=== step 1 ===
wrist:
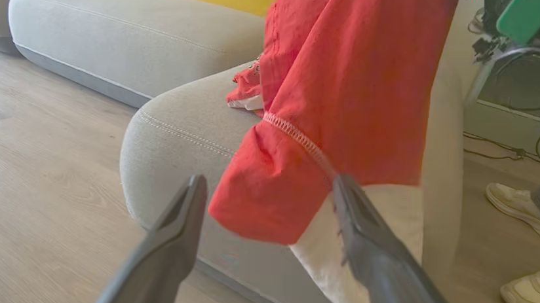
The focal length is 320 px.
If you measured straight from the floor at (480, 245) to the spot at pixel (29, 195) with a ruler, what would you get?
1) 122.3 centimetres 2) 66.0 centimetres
1
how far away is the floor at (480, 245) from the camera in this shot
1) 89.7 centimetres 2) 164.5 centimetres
1
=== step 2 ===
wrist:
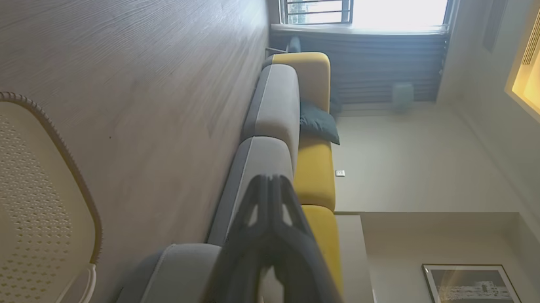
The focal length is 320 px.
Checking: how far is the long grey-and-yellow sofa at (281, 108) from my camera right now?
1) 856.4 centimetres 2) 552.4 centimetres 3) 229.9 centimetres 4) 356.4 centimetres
3
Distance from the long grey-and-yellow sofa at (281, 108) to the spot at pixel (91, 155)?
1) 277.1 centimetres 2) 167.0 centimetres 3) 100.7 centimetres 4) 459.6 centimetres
2
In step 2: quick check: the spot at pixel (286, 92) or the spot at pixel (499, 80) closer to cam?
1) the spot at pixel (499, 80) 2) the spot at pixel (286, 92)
2
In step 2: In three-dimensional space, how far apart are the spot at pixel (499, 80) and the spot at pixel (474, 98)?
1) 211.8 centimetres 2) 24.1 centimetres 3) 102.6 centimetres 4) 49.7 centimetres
4
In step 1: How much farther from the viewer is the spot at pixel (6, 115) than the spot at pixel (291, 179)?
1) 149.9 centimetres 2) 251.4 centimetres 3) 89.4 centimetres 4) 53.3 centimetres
3
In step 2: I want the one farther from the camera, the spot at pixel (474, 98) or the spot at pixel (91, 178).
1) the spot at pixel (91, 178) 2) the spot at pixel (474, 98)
2
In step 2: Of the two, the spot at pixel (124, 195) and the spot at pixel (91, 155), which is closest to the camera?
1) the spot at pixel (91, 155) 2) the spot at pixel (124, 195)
1
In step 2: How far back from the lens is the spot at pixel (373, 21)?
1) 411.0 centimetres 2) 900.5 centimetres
1
